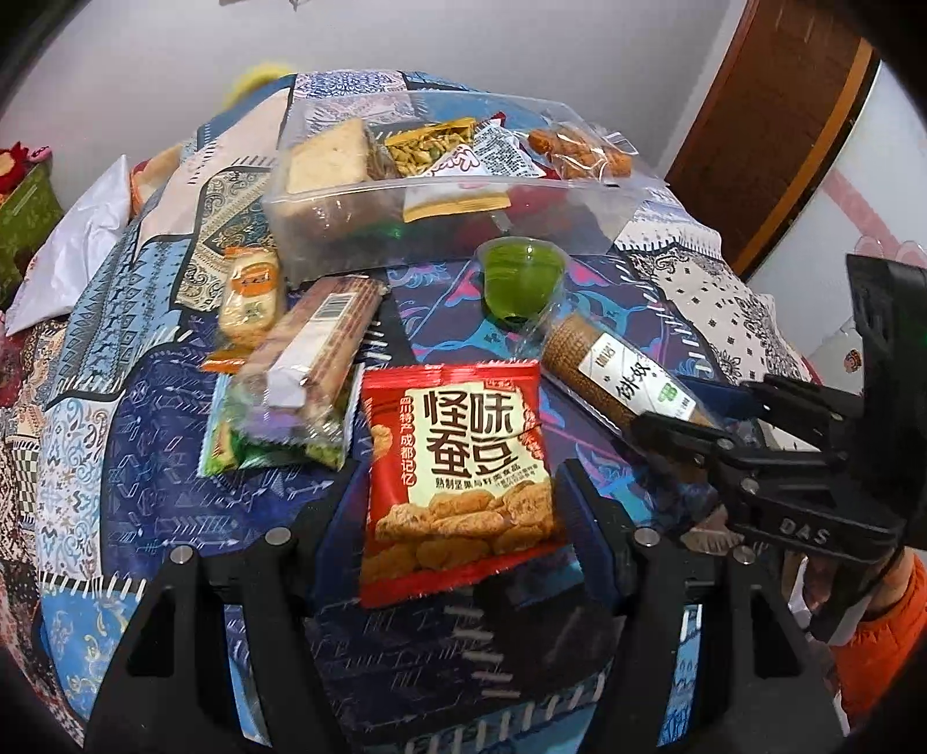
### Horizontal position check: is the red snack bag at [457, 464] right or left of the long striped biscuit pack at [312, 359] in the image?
Right

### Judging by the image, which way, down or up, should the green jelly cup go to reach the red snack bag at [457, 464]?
Down

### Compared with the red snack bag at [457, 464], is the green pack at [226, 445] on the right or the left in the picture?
Left

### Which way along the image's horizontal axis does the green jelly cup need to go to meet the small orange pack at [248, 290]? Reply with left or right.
Left

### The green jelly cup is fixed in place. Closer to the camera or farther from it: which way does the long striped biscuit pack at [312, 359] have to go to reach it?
Farther

